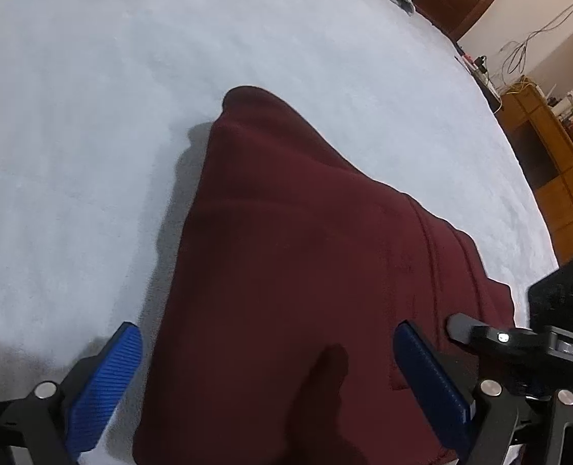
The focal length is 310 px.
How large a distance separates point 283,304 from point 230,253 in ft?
0.10

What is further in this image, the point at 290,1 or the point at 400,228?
the point at 290,1

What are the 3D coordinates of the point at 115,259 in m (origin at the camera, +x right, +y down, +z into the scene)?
(-0.085, 0.013, 0.141)

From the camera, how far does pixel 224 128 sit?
0.522 feet

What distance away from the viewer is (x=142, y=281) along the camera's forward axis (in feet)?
0.47

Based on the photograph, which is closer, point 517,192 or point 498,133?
point 517,192

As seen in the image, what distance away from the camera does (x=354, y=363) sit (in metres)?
0.13

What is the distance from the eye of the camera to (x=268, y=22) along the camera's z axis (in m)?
0.37

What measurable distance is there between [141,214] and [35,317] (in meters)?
0.08

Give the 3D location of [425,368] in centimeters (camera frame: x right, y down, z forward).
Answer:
(4.3, 4.1, 8.4)

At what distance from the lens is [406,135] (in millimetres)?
404

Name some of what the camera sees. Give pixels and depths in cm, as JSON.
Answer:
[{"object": "dark red pants", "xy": [294, 294], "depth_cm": 13.3}, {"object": "pale blue bed sheet", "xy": [12, 116], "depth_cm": 13.2}]

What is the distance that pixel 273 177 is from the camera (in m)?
0.15

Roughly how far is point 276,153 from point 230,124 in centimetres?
3.0

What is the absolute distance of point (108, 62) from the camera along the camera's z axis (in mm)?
192

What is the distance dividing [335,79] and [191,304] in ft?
1.19

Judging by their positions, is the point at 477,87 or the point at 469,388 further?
the point at 477,87

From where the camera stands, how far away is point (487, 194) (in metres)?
0.48
